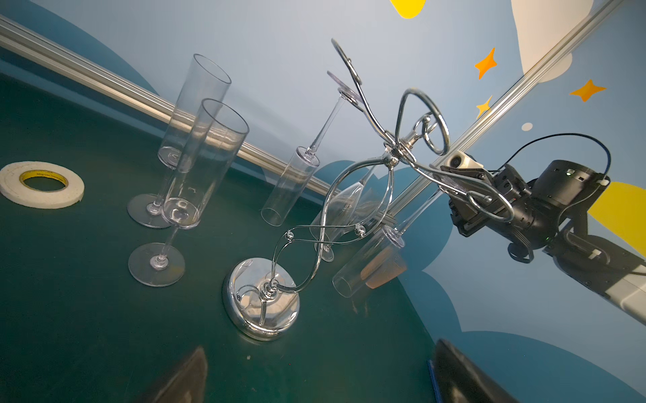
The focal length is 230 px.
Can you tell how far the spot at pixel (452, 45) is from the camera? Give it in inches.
22 inches
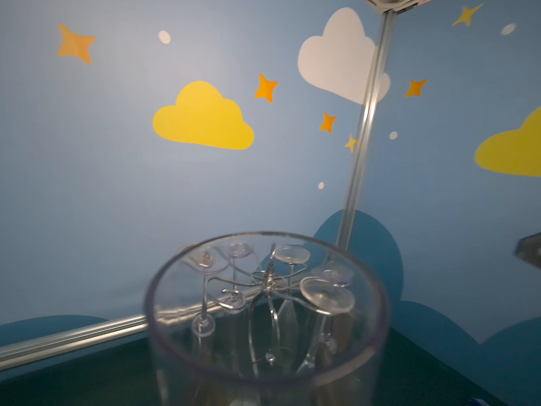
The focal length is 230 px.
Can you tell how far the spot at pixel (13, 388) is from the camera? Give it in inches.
16 inches
